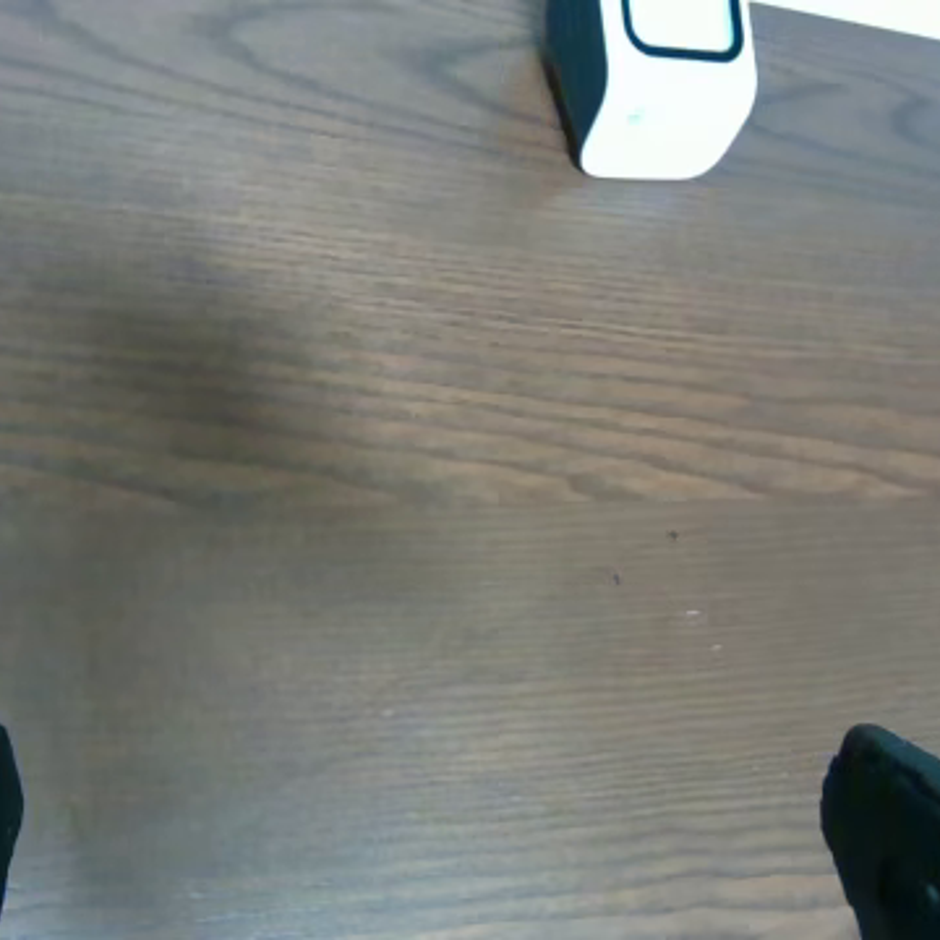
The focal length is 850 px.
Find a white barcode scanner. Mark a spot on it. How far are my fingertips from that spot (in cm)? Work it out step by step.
Where the fingertips would meet: pixel (413, 772), depth ≈ 9.5 cm
White barcode scanner: pixel (651, 56), depth ≈ 40.5 cm
Ahead = object depth − fingertip depth = 40.5 − 9.5 = 31.0 cm
Right of the fingertips ≈ 11.1 cm
Down from the fingertips ≈ -23.3 cm
Total distance = √(ahead² + right² + down²) = √(31.0² + 11.1² + (-23.3)²) = 40.3 cm
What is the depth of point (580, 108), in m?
0.438
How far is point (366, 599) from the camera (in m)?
0.333
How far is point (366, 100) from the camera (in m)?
0.430
